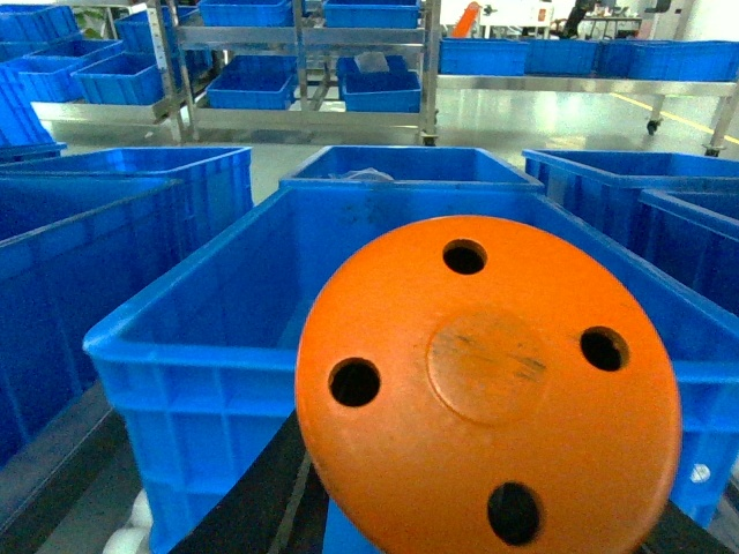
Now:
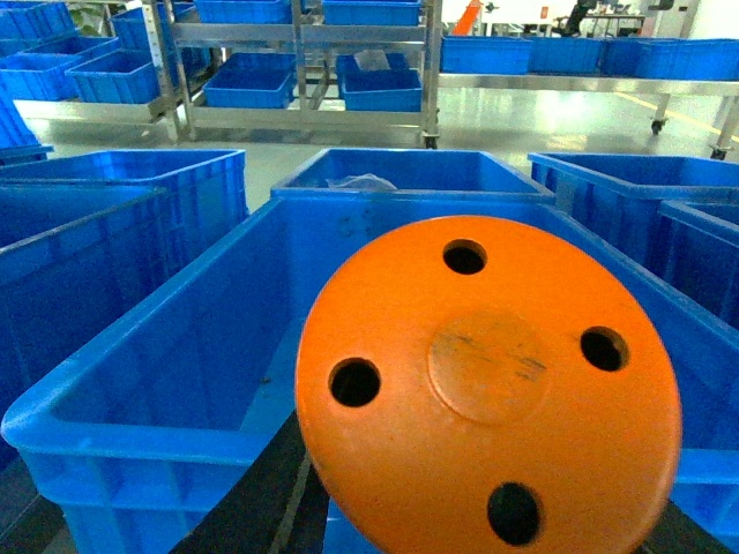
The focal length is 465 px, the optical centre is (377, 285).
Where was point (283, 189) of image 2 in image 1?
[291, 180]
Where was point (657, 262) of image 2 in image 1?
[639, 244]
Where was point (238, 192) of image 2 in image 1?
[244, 187]
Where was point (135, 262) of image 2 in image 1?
[154, 246]
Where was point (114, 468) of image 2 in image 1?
[173, 380]
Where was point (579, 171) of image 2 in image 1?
[568, 165]
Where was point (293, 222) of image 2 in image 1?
[301, 209]
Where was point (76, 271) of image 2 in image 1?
[105, 251]
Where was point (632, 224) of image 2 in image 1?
[616, 212]
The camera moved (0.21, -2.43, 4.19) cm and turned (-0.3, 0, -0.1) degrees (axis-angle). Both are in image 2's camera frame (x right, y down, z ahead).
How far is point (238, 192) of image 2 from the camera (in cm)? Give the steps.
Match in image 1: (244, 187)
Lens distortion: small
With the camera's turn undone = (244, 187) rotated by (0.3, 0, 0.1) degrees = (244, 184)
Disparity in y = 184 - 192 = -8 px, too small to triangulate
Depth: about 95.4 cm
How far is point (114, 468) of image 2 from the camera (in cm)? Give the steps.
Match in image 1: (173, 380)
Lens distortion: small
With the camera's turn undone = (173, 380) rotated by (0.3, 0, 0.1) degrees = (173, 377)
Disparity in y = 377 - 468 = -91 px
Pixels from centre = 377 - 285 = 92 px
Depth = (focal length * move down - pixels from centre * move ahead) / disparity = (465 * (-2.43) - 92 * 4.19) / (-91) = (-1129.95 - 385.48) / (-91) = -1515.43 / (-91) = 16.7 cm
